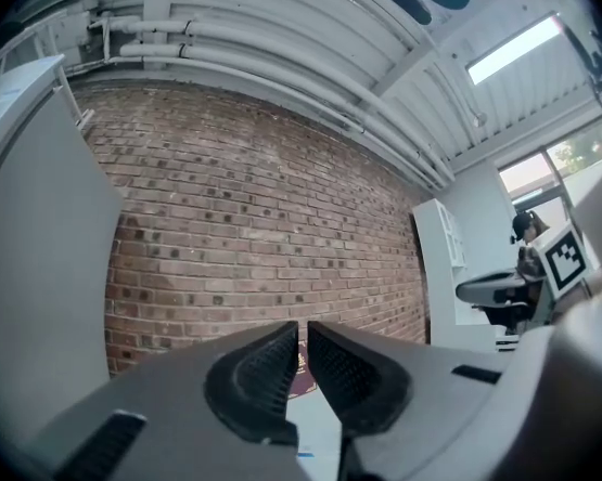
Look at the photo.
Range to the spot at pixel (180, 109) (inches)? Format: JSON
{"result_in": 26.8}

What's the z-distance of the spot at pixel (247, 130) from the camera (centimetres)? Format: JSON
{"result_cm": 86.4}

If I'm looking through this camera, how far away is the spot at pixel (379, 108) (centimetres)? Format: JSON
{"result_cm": 104.3}

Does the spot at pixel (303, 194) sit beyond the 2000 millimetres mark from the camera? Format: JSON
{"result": false}

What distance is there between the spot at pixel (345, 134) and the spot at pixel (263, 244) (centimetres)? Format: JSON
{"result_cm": 136.3}

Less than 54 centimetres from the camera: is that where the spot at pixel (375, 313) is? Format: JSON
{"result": false}

